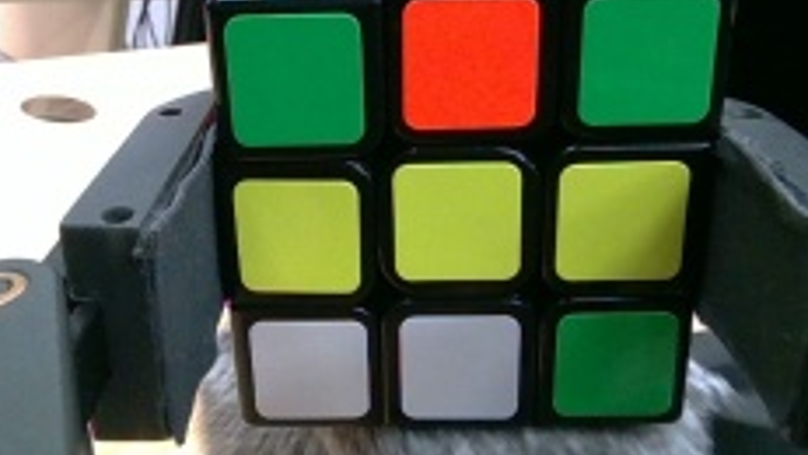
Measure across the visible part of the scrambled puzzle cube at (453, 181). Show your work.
True size ~ 5.9 cm
Edge pixels: (218, 176), (707, 187)
Size in pixels = sqrt((707 - 218)**2 + (187 - 176)**2) = 489 px
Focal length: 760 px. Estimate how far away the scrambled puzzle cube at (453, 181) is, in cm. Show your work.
Depth = focal length * true size / size in pixels = 760 * 5.9 / 489 = 9.2 cm
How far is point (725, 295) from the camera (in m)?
0.090
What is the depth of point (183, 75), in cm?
62.1
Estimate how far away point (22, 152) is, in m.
0.440
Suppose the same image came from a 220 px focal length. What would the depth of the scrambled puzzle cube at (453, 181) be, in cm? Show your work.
Depth = focal length * true size / size in pixels = 220 * 5.9 / 489 = 2.7 cm
